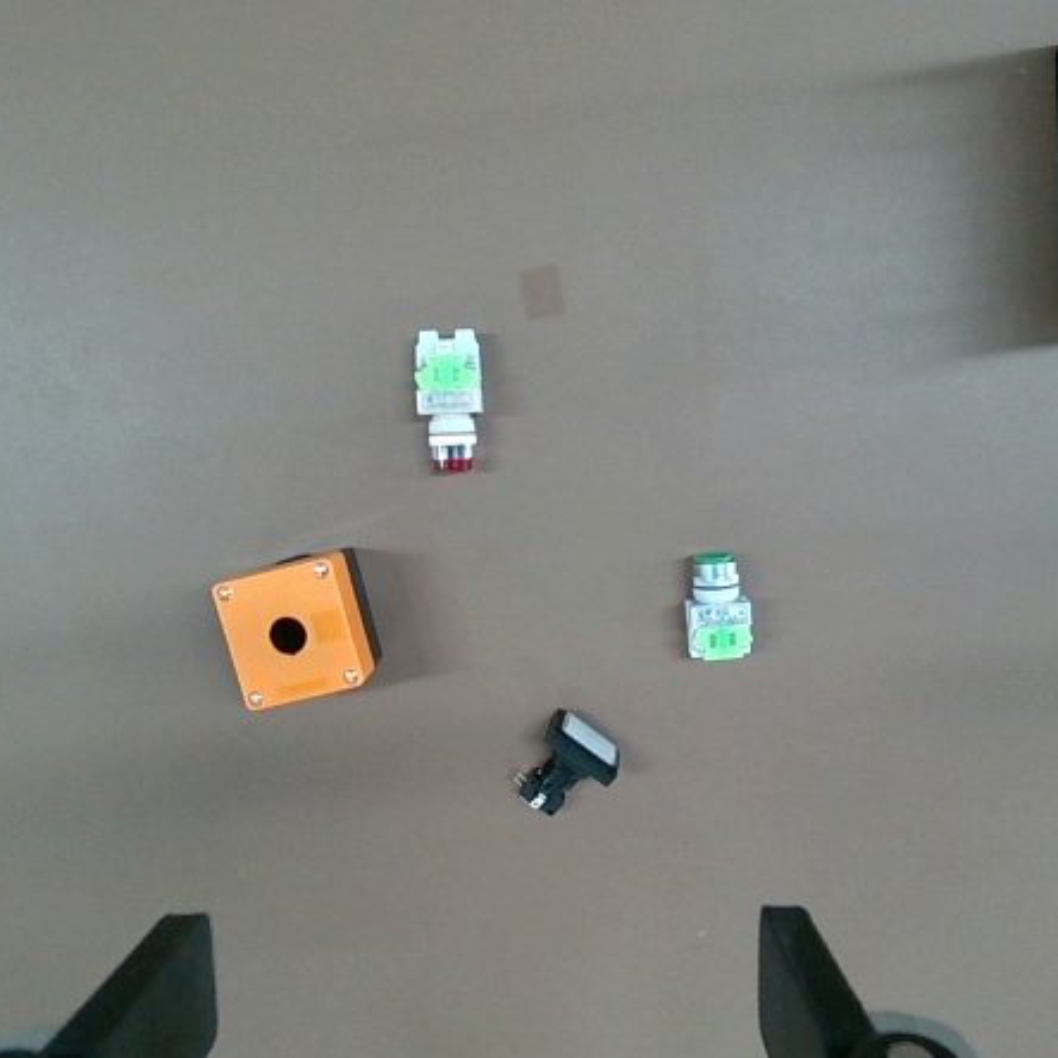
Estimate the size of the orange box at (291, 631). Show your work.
True size: about 8.1 cm
Endpoints: (229, 648), (367, 612)
Size in the image = sqrt((367 - 229)^2 + (648 - 612)^2) = 143 px
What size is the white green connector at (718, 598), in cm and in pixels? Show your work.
True size: about 6.4 cm
Endpoints: (718, 554), (718, 658)
Size in the image = 658 - 554 = 104 px
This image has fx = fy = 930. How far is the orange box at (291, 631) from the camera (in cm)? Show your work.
Distance from the camera = focal length * true size / size in the image = 930 * 8.1 / 143 = 52.7 cm
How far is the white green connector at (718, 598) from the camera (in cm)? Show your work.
Distance from the camera = focal length * true size / size in the image = 930 * 6.4 / 104 = 57.2 cm
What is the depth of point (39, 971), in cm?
62.4
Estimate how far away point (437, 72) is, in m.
0.54
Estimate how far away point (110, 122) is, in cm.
54.2
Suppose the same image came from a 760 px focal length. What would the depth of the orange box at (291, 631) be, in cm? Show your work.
Distance from the camera = focal length * true size / size in the image = 760 * 8.1 / 143 = 43.0 cm
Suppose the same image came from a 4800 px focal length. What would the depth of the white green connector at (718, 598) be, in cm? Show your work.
Distance from the camera = focal length * true size / size in the image = 4800 * 6.4 / 104 = 295.4 cm
